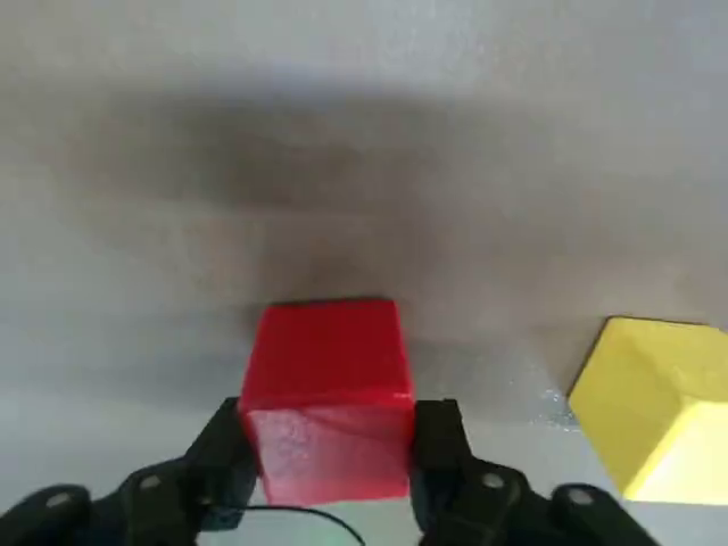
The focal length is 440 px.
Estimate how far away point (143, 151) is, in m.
0.14
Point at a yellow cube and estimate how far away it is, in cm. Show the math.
Location: (654, 404)
Edges: (647, 320), (647, 501)
Apparent span = 501 - 320 = 181 px
True span ≈ 6.6 cm
Depth = focal length × true span / apparent span = 440 × 6.6 / 181 = 16.0 cm
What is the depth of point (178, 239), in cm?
15.0
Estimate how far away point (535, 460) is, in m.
0.22
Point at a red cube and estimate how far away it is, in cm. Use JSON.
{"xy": [330, 375], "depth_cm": 12.3}
